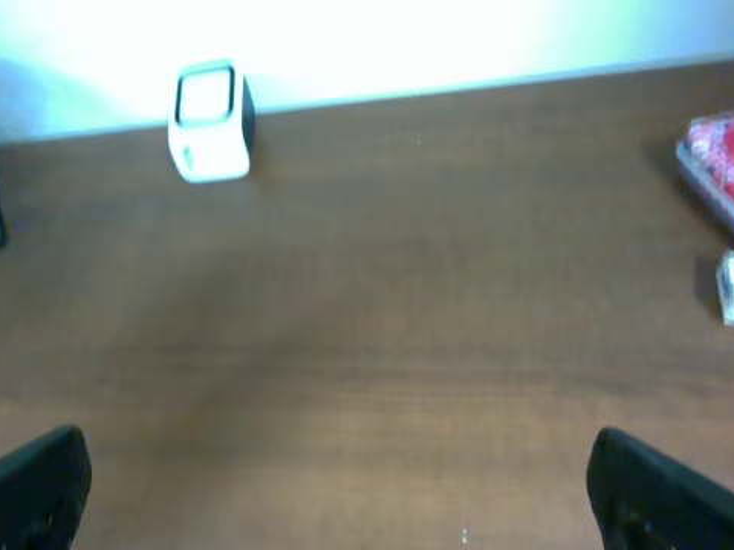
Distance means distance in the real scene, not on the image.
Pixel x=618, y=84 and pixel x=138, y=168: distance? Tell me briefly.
approx 601 millimetres
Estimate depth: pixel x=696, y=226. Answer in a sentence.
I'd say 455 millimetres.
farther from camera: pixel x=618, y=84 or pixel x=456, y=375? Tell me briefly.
Pixel x=618, y=84.
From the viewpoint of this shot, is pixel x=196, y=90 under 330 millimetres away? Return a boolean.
false
